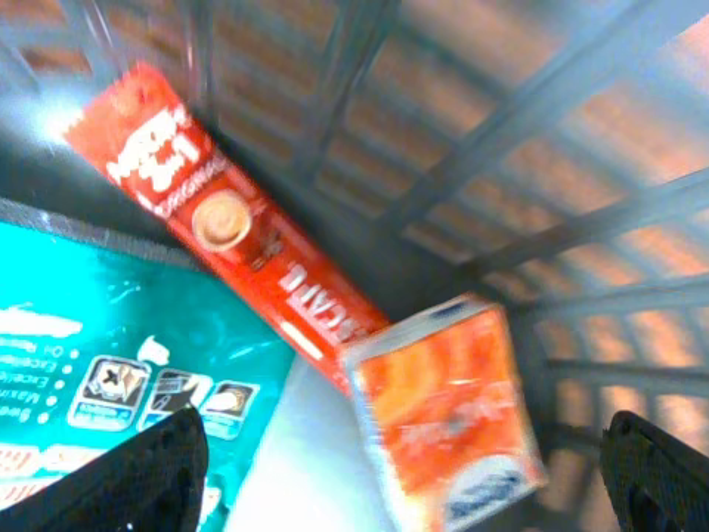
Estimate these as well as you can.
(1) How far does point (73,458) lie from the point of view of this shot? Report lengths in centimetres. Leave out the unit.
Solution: 17.5
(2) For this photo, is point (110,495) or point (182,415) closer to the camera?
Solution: point (110,495)
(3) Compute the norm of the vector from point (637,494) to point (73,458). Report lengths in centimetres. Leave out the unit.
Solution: 17.6
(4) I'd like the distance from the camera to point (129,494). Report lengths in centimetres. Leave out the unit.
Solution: 7.5
